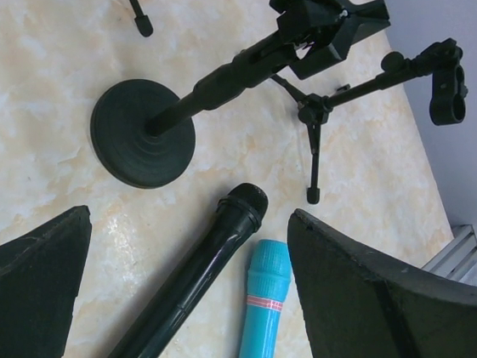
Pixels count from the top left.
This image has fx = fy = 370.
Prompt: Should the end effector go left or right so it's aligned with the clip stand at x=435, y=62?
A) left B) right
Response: B) right

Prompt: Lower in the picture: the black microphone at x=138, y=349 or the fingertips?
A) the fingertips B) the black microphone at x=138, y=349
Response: B) the black microphone at x=138, y=349

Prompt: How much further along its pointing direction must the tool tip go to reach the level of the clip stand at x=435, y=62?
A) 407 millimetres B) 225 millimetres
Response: B) 225 millimetres

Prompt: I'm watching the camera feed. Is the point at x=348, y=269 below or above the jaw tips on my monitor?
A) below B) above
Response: A) below

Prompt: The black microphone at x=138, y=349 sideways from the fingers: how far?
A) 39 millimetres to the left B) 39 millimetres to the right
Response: A) 39 millimetres to the left

